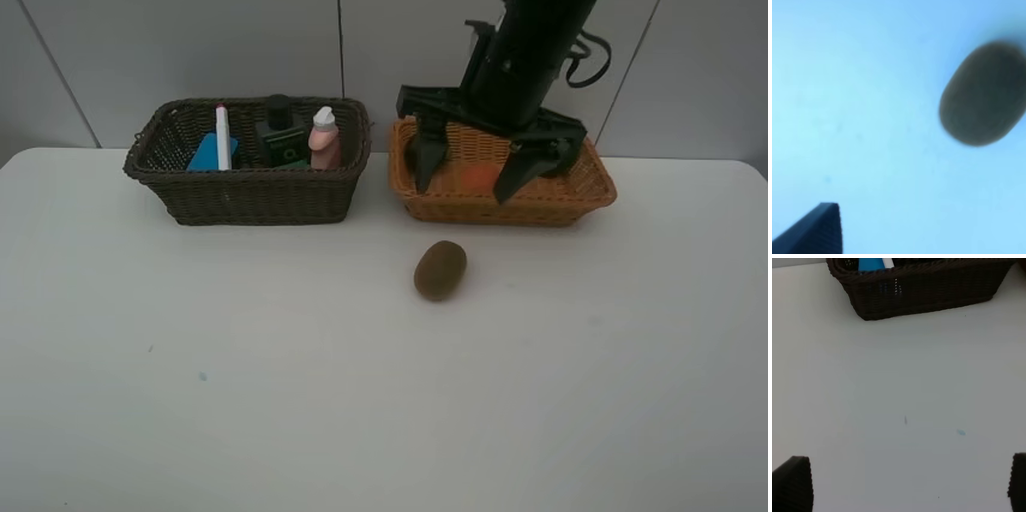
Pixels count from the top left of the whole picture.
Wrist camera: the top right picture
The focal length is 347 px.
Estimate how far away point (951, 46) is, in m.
0.253
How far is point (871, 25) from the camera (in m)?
0.258
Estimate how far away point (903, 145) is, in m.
0.282
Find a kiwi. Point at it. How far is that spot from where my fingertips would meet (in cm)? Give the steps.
Where the fingertips would meet: pixel (953, 220), depth ≈ 12.0 cm
Kiwi: pixel (990, 93), depth ≈ 21.8 cm
Forward = object depth - fingertip depth = 21.8 - 12.0 = 9.8 cm
Right of the fingertips ≈ 2.7 cm
Down from the fingertips ≈ -5.5 cm
Distance = √(forward² + right² + down²) = √(9.8² + 2.7² + (-5.5)²) = 11.6 cm
